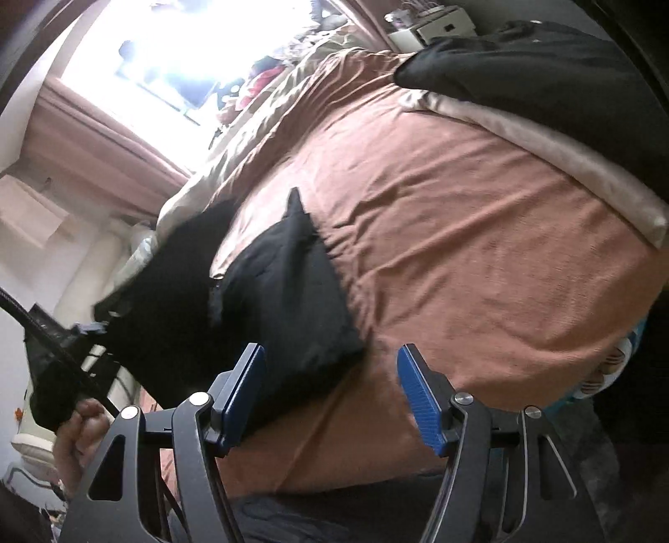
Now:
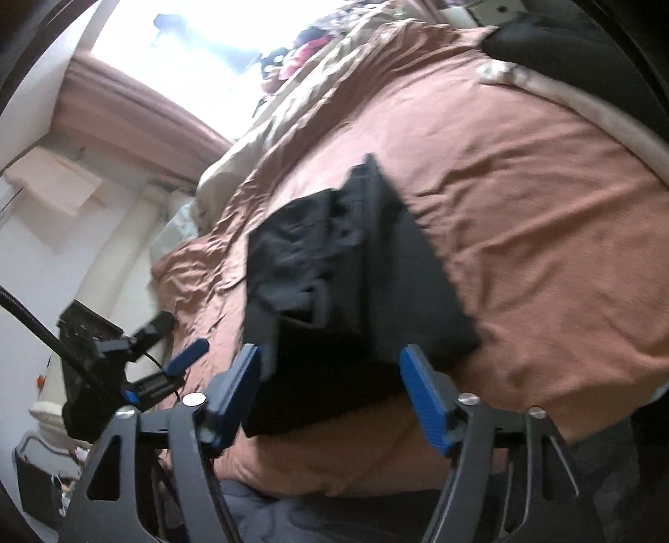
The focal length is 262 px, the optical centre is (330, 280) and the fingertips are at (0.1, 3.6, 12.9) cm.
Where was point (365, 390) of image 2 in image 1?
[293, 395]
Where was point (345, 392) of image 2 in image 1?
[277, 397]
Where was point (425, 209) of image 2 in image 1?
[338, 240]
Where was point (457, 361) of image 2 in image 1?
[346, 370]
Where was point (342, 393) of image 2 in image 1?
[274, 398]
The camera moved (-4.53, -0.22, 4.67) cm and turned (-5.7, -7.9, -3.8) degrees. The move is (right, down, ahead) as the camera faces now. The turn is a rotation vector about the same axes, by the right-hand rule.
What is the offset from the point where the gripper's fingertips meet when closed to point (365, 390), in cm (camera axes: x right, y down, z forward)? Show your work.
In image 1: (293, 395)
Lens distortion: too large to triangulate
Depth ≈ 22.7 cm
Right of the camera ≈ 3.3 cm
Down from the camera ≈ 10.2 cm
From the fingertips = (right, down, depth) - fingertips = (3.3, 10.2, 22.7) - (0.1, 3.6, 12.9) = (3.2, 6.6, 9.8) cm
Between the fingers? no
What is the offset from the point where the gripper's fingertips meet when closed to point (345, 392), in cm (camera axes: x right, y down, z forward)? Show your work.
In image 1: (277, 397)
Lens distortion: too large to triangulate
Depth ≈ 23.4 cm
Right of the camera ≈ 1.5 cm
Down from the camera ≈ 10.7 cm
From the fingertips = (right, down, depth) - fingertips = (1.5, 10.7, 23.4) - (0.1, 3.6, 12.9) = (1.4, 7.1, 10.5) cm
Between the fingers? no
